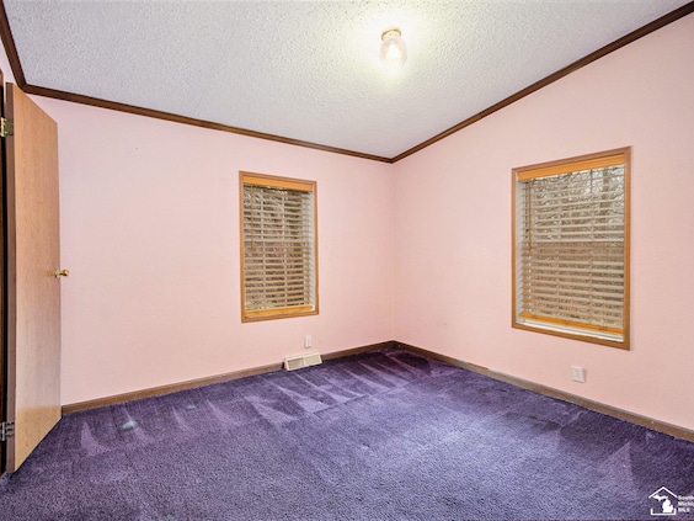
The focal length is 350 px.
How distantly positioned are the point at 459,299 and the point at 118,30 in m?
3.61

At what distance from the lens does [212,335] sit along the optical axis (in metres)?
3.24

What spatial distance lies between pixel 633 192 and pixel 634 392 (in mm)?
1426

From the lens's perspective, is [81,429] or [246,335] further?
[246,335]

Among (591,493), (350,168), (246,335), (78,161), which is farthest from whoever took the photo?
(350,168)

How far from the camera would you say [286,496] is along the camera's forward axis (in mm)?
1768

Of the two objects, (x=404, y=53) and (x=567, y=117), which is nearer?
(x=404, y=53)

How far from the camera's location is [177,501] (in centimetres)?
171

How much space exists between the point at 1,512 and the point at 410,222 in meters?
4.05

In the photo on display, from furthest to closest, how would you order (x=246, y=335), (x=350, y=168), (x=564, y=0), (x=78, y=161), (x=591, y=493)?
(x=350, y=168) > (x=246, y=335) > (x=78, y=161) > (x=564, y=0) > (x=591, y=493)

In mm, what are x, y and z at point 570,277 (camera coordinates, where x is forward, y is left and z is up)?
(3053, -1856, -144)

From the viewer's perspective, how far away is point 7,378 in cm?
185

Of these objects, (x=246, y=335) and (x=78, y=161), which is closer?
(x=78, y=161)

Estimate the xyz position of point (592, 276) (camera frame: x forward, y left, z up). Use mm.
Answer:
(2925, -1949, -128)

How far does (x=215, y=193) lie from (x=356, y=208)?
169 cm

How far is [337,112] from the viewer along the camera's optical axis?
3.30 m

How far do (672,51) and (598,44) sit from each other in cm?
43

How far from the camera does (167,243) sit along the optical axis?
3.00 metres

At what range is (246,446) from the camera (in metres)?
2.22

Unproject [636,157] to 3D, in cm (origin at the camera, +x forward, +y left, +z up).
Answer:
(262, -205, 73)

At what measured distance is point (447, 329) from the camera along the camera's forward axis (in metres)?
3.95

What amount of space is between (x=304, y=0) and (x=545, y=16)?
1554 millimetres

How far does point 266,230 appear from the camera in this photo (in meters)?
3.67
